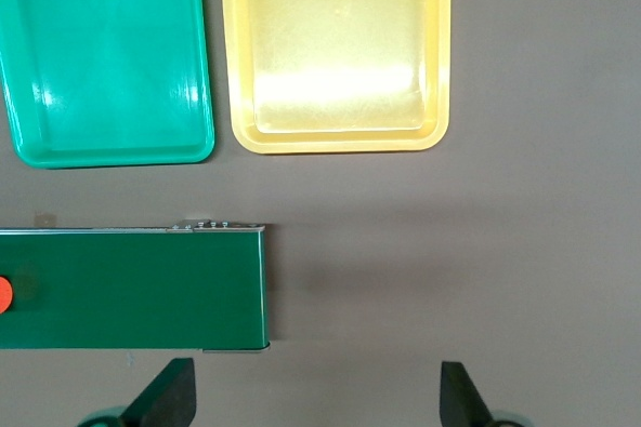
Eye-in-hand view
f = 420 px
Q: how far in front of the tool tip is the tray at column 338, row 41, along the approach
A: 15.0 inches.
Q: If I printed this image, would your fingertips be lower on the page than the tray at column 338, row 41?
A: Yes.
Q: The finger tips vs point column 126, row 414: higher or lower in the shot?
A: Higher.
